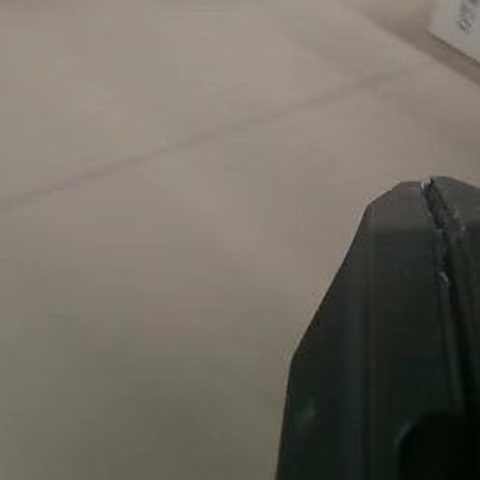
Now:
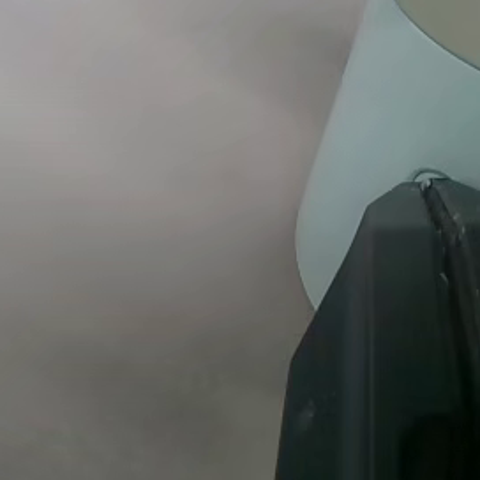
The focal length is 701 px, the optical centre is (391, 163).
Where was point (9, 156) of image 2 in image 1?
hidden
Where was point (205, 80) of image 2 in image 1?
hidden
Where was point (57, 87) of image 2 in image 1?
hidden
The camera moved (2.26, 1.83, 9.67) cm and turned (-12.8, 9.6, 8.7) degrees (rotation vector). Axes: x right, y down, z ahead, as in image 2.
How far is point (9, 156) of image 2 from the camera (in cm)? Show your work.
Same point in image 1: hidden, so can't triangulate
Depth ~ 14.1 cm
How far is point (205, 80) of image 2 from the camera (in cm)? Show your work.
Same point in image 1: hidden, so can't triangulate
Depth ~ 17.4 cm
